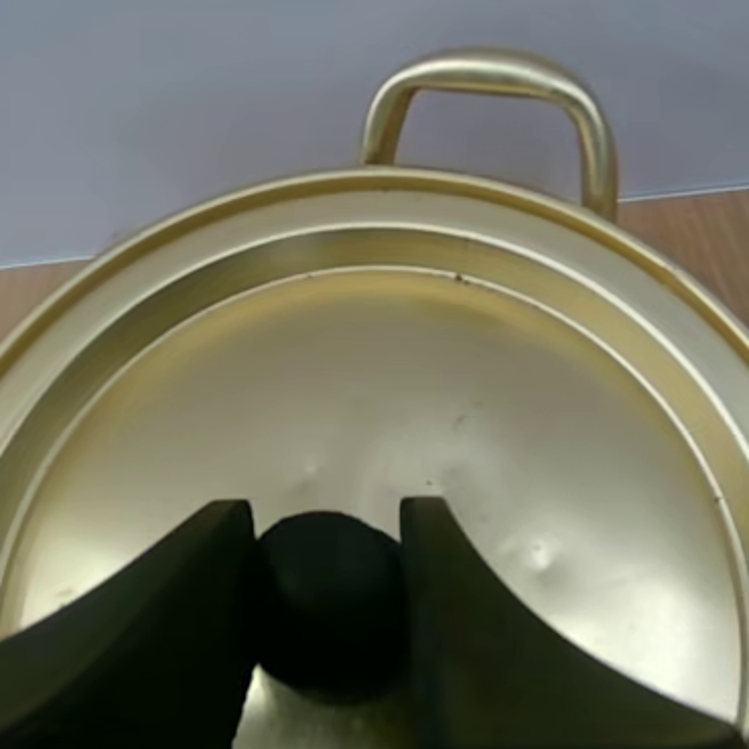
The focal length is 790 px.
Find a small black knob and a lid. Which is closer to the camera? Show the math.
Small black knob: at (329, 620), depth ≈ 11.0 cm
Lid: at (362, 337), depth ≈ 15.2 cm
Comparison: 11.0 < 15.2
Answer: small black knob
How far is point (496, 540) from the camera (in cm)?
13.9
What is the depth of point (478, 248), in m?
0.147
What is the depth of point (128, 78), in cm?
18.8
